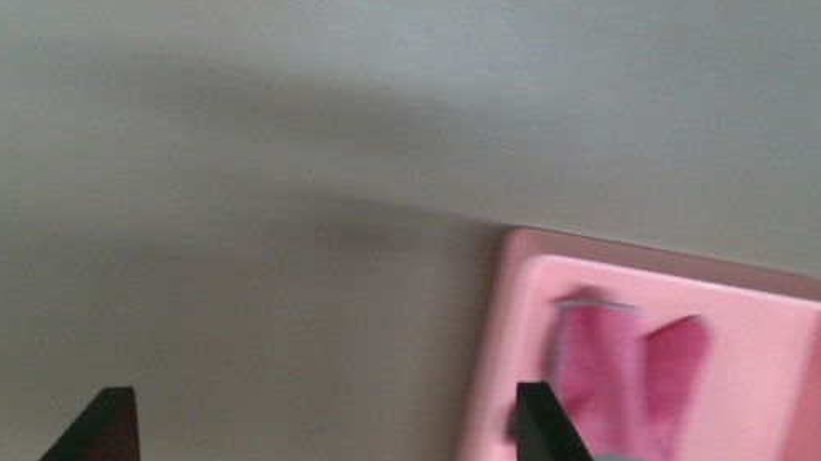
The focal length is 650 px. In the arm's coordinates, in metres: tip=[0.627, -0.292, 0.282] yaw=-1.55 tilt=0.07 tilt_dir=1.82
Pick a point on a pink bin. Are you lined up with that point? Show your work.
Pink bin: pixel (795, 415)
Going straight down, the gripper lands at: (379, 190)
Offset right in the picture ≈ 0.294 m
Offset up in the picture ≈ -0.164 m
Picture right, in the arm's axes = (cos(yaw), sin(yaw)) = (cos(-1.55), sin(-1.55)) = (0.021, -1.000)
Picture up, in the arm's axes = (-sin(yaw), cos(yaw)) = (1.000, 0.021)
Move = offset right × picture right + offset up × picture up = 0.294 × (0.021, -1.000) + (-0.164) × (1.000, 0.021) = (-0.158, -0.297) m
New position = tip + move = (0.627, -0.292) + (-0.158, -0.297) = (0.469, -0.589) m
Distance to move = √((-0.158)² + (-0.297)²) = 0.336 m
Lined up (within 0.02 m)? 0.336 ≥ 0.02, so no
